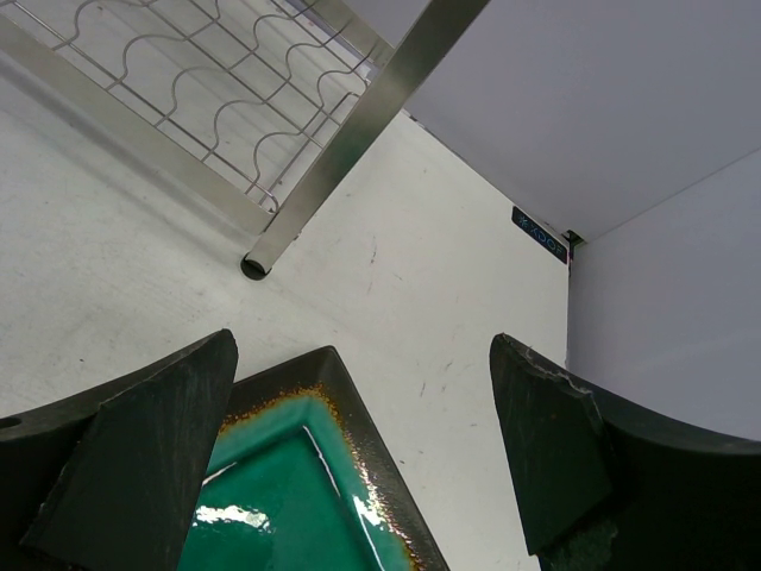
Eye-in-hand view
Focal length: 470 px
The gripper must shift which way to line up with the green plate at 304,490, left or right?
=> left
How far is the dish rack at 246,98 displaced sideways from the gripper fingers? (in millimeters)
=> 123 to the left
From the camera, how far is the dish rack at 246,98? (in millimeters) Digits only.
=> 440
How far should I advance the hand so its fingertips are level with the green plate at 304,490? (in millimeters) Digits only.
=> 12
